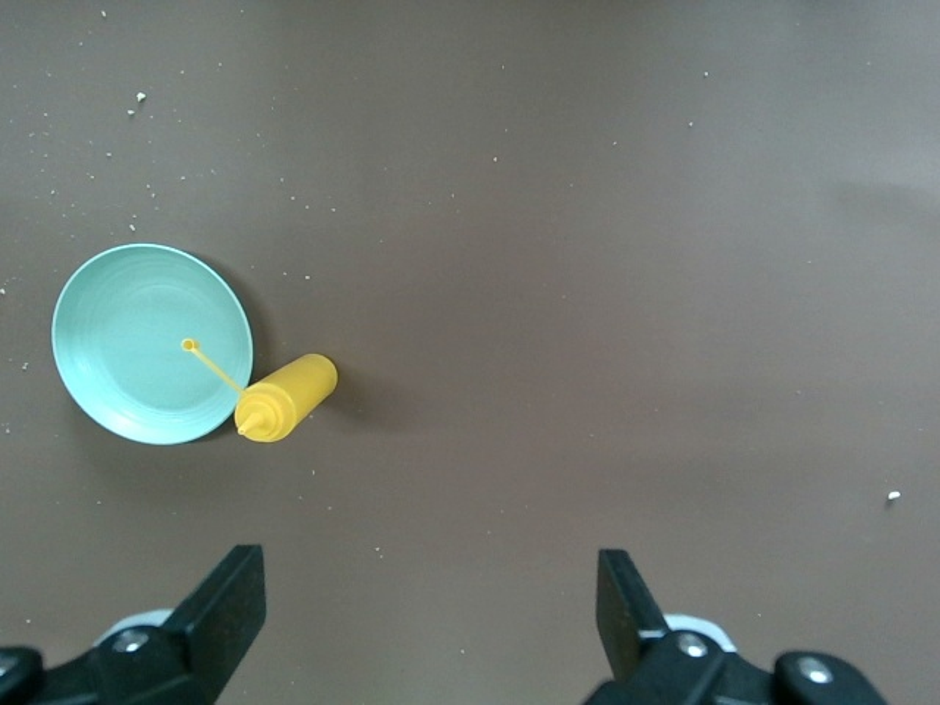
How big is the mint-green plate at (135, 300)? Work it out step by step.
Physical size ≈ 16.2 cm
Edge pixels: (59, 297), (217, 376)
Apparent size = sqrt((217 - 59)^2 + (376 - 297)^2) = 177 px
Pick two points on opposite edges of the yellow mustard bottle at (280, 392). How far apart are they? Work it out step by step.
Physical size ≈ 4.6 cm
Edge pixels: (266, 378), (305, 418)
Apparent size = sqrt((305 - 266)^2 + (418 - 378)^2) = 56 px
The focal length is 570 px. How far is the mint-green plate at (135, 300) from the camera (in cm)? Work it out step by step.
Distance = focal length * physical size / apparent size = 570 * 16.2 / 177 = 52.2 cm
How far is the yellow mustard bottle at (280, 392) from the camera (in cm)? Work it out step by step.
Distance = focal length * physical size / apparent size = 570 * 4.6 / 56 = 46.8 cm
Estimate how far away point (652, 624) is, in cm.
11.3
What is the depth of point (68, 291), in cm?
54.0
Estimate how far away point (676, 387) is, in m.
0.57
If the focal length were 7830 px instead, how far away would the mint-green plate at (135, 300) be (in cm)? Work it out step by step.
Distance = focal length * physical size / apparent size = 7830 * 16.2 / 177 = 716.6 cm
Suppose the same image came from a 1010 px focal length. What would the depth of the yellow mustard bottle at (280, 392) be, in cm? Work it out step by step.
Distance = focal length * physical size / apparent size = 1010 * 4.6 / 56 = 83.0 cm
